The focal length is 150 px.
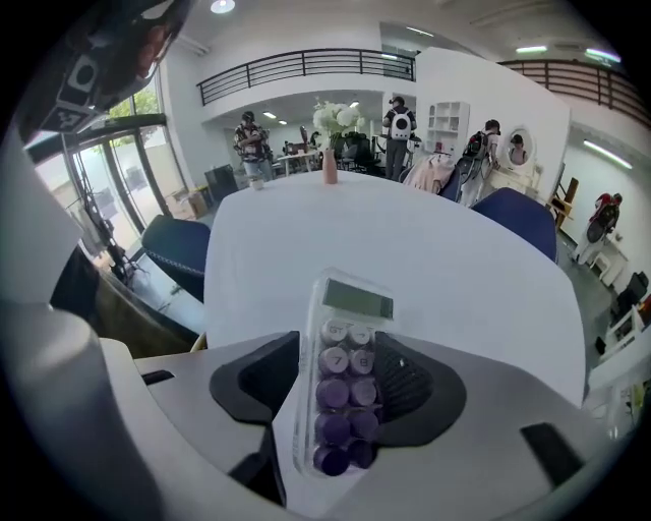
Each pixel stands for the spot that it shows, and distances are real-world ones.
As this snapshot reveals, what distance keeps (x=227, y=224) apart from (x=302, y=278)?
32.4 cm

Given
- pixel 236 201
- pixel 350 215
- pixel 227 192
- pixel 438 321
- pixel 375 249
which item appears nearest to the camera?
pixel 438 321

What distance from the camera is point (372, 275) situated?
0.204m

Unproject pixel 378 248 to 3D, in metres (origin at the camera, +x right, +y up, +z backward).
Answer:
(0.079, 0.016, -0.248)

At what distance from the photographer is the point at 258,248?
0.888ft

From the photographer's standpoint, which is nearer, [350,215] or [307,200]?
[350,215]

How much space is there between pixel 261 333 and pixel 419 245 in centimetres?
27.3

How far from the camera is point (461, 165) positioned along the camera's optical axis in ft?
2.116

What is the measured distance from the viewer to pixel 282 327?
155 mm

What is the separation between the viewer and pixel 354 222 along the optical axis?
32.3 centimetres

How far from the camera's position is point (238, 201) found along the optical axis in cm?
52.4

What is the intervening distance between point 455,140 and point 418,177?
2.919 m

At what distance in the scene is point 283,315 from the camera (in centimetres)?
16.5

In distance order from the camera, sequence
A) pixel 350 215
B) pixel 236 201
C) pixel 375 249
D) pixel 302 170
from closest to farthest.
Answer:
1. pixel 375 249
2. pixel 350 215
3. pixel 236 201
4. pixel 302 170

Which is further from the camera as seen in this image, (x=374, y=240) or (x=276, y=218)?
(x=276, y=218)

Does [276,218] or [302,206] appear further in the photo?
[302,206]

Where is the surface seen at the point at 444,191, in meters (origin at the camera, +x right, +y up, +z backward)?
(0.691, 0.411, -0.772)

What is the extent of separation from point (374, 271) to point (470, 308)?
0.450 feet

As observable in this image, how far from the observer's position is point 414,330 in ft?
0.462

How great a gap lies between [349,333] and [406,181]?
1.179m

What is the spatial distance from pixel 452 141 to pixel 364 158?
214.8 centimetres

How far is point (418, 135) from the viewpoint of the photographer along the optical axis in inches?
118.15

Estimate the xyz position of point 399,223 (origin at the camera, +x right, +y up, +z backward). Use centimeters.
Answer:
(14.7, 7.7, -31.2)
